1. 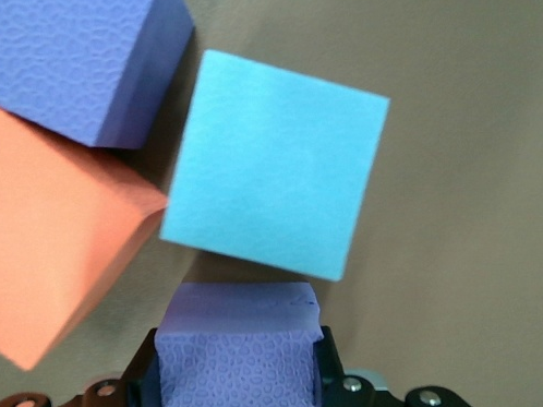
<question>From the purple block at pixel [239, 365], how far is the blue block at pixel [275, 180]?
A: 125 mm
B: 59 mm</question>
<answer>B</answer>
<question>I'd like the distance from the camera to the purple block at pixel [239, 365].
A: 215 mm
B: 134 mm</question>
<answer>B</answer>
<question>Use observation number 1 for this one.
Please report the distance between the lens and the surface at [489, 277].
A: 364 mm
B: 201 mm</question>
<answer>B</answer>
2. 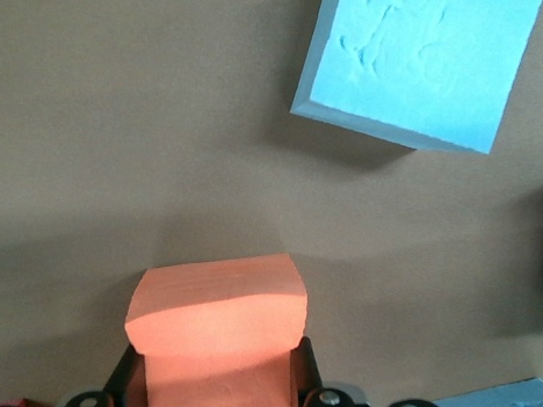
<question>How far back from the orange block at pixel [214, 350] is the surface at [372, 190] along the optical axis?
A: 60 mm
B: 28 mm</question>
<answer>A</answer>
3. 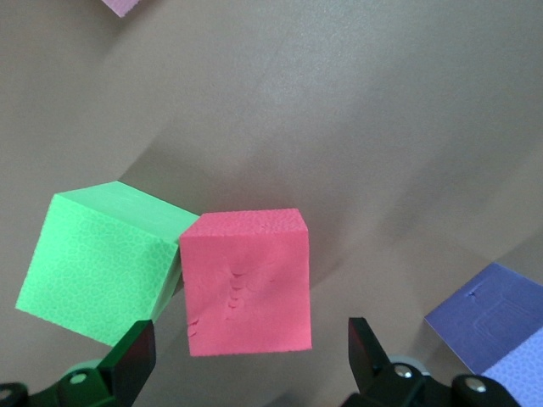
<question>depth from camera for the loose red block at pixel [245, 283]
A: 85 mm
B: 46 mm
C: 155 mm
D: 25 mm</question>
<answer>C</answer>
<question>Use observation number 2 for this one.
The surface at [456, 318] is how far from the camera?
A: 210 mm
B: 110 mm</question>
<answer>A</answer>
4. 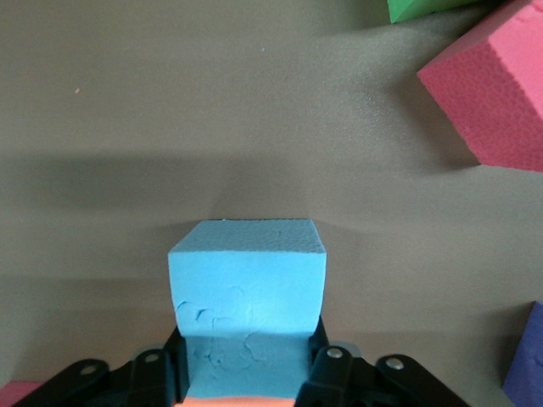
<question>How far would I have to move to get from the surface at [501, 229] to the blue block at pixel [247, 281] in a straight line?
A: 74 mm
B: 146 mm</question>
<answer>B</answer>
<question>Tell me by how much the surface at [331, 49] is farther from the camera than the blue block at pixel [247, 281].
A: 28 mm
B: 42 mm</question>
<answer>B</answer>
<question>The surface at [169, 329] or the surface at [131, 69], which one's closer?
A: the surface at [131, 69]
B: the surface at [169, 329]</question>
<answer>A</answer>
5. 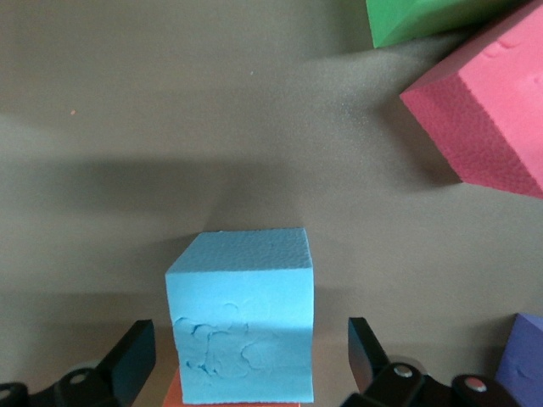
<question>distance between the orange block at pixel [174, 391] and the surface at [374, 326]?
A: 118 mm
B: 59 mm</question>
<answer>A</answer>
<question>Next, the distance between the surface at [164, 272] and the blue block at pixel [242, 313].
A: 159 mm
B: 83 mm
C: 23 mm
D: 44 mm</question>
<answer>B</answer>
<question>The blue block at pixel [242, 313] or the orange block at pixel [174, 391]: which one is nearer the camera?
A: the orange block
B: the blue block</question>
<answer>B</answer>
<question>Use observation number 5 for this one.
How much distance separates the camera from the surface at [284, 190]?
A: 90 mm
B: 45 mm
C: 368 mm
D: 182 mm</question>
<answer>D</answer>
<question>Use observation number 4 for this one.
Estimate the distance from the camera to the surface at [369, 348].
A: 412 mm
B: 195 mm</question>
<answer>B</answer>
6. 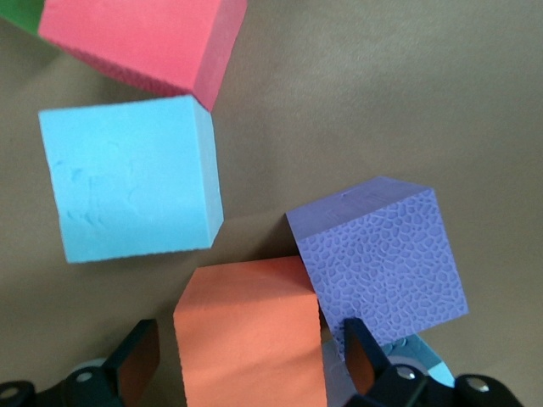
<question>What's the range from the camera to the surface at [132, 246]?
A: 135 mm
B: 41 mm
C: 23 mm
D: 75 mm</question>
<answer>A</answer>
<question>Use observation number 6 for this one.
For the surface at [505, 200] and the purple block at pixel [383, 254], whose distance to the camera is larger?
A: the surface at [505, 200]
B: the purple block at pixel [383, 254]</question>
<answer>A</answer>
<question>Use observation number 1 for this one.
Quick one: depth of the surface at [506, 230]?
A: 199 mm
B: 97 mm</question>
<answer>A</answer>
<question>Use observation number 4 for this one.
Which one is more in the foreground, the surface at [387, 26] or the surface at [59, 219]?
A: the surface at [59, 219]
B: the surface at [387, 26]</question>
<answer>B</answer>
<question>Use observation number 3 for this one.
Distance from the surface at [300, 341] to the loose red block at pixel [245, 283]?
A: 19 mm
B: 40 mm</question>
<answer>B</answer>
